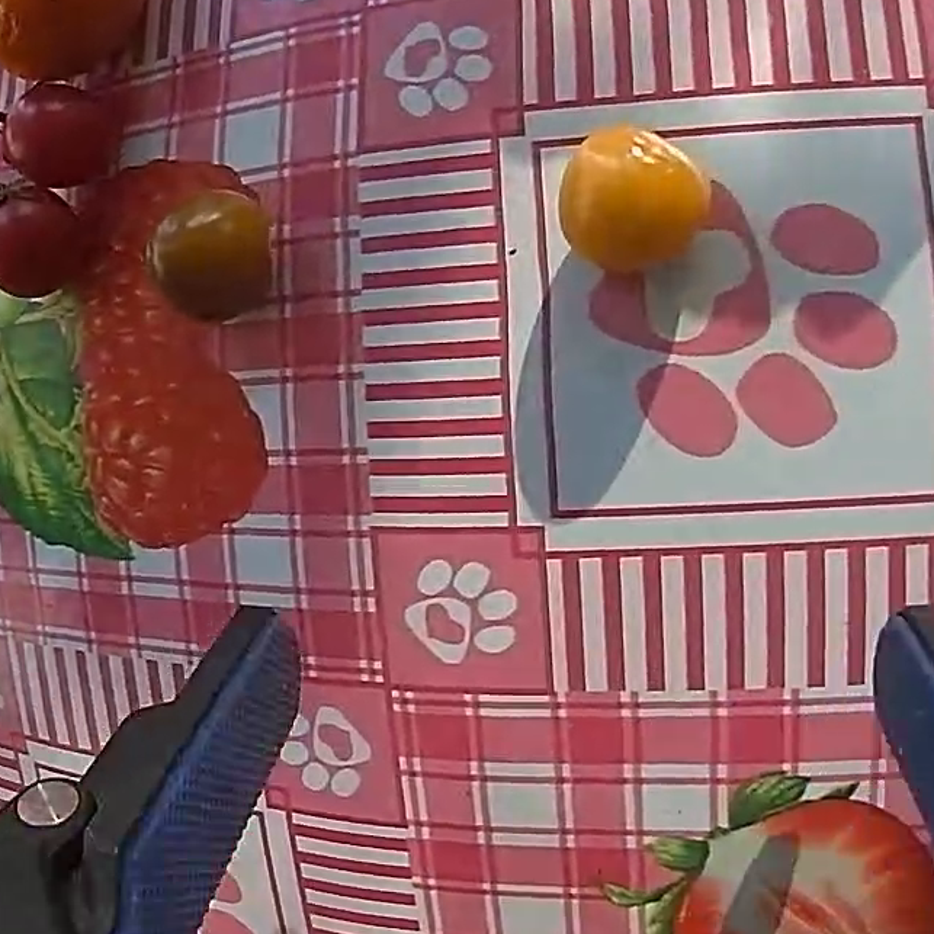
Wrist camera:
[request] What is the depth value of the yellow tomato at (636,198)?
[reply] approximately 5.0 in
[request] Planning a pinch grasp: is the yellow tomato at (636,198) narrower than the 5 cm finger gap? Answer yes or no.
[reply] yes
